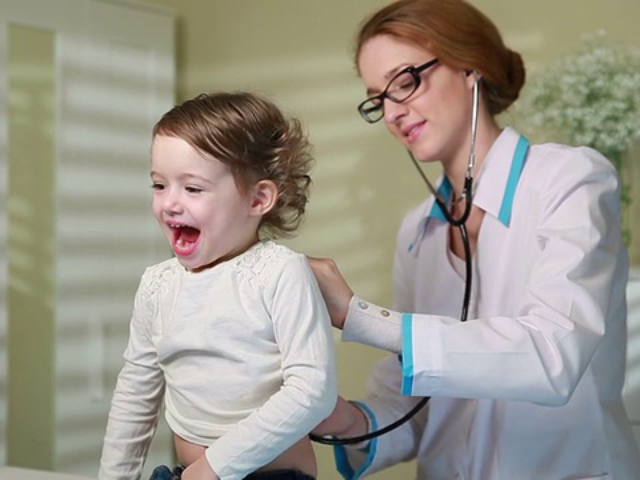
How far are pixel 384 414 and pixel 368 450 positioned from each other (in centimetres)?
6

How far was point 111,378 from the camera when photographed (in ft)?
10.4

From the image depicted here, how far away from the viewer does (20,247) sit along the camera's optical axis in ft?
9.33

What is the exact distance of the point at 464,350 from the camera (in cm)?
144

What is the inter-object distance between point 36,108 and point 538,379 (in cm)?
186

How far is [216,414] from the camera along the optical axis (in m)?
1.30

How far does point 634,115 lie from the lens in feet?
8.73

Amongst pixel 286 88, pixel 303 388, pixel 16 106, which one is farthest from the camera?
pixel 286 88

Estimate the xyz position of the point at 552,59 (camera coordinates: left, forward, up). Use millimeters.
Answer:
(-644, 3084, 501)

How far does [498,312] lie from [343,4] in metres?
1.94

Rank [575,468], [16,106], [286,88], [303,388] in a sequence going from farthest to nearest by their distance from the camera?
[286,88] > [16,106] > [575,468] > [303,388]

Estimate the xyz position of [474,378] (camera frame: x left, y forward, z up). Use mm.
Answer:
(-199, 1435, -178)

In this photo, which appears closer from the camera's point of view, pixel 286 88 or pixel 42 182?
pixel 42 182

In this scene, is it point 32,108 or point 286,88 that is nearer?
point 32,108

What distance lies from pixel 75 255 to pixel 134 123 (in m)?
0.47

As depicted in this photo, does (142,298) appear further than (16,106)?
No

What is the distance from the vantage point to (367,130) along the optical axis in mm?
3422

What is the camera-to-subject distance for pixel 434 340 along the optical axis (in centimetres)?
143

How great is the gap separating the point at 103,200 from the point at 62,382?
528 mm

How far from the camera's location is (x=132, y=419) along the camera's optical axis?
1383 mm

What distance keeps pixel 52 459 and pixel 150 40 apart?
4.20ft

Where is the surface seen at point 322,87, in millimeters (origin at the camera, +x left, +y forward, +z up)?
(-6, 3505, 485)

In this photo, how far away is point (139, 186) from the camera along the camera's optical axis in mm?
3282
